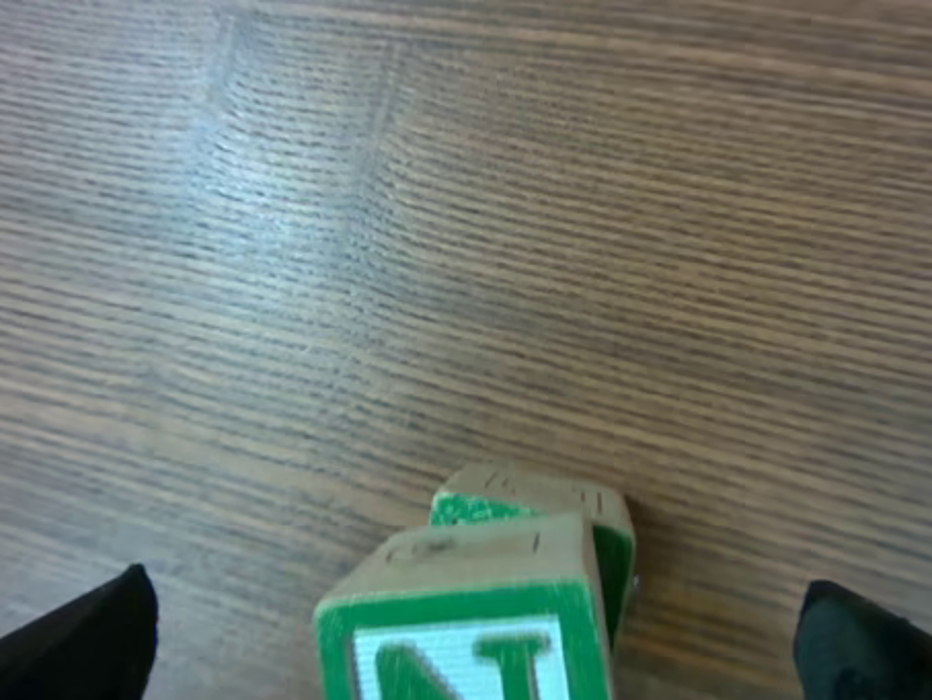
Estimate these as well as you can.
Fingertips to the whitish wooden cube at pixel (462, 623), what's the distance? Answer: 2.7 cm
